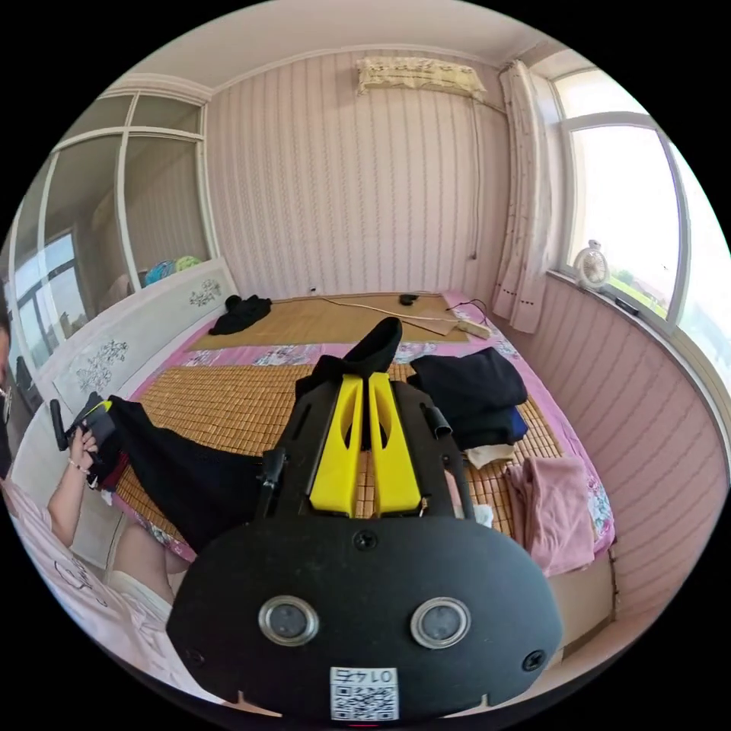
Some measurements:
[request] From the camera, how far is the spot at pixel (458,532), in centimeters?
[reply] about 4.4 cm
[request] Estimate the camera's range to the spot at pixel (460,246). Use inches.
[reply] about 59.7 in
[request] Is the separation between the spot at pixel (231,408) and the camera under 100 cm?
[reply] yes
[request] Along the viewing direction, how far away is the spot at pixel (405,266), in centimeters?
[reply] about 165.6 cm
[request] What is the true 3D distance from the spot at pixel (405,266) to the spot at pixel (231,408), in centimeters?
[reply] about 162.2 cm
